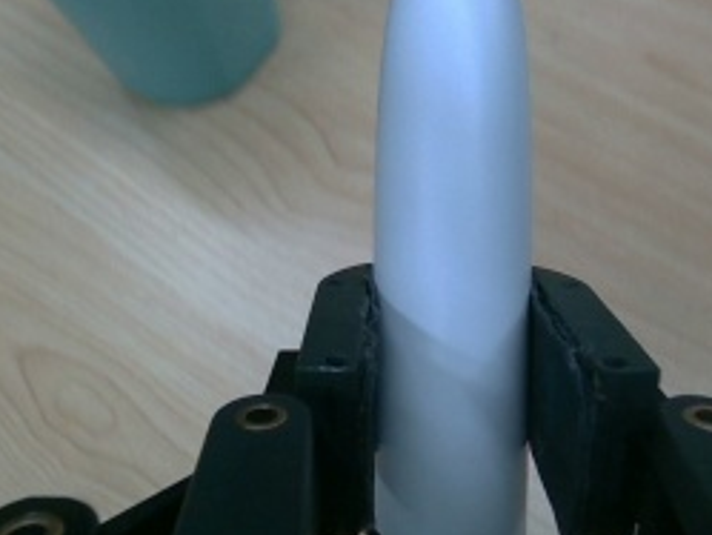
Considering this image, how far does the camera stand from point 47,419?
20.7 cm

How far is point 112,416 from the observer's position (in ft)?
0.669

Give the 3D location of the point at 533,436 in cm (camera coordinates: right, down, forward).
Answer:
(2.6, 2.5, 9.0)

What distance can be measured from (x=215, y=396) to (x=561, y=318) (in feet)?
0.470

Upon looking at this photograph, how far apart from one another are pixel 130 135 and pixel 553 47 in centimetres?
17.3

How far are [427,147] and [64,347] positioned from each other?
17.4 cm

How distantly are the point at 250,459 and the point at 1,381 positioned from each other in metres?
0.186

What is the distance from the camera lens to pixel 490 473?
0.292 ft

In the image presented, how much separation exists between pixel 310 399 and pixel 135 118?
21.2 cm

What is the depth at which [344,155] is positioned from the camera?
23.6 cm

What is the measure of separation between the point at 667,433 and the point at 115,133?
240 millimetres

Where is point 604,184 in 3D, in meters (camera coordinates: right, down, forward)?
(0.089, -0.030, 0.218)

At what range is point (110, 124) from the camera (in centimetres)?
25.6

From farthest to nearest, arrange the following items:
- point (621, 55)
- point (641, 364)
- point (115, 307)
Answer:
point (621, 55), point (115, 307), point (641, 364)

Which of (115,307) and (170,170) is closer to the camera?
(115,307)

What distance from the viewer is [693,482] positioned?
0.190 feet

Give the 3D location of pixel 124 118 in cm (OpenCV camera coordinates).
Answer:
(-9.3, -6.0, 25.6)

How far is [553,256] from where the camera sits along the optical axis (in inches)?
8.20

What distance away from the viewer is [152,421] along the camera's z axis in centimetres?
20.2

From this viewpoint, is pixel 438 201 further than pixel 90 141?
No

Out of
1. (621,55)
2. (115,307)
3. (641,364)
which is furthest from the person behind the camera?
(621,55)

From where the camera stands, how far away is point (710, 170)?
21.5 centimetres

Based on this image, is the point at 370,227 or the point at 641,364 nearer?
the point at 641,364
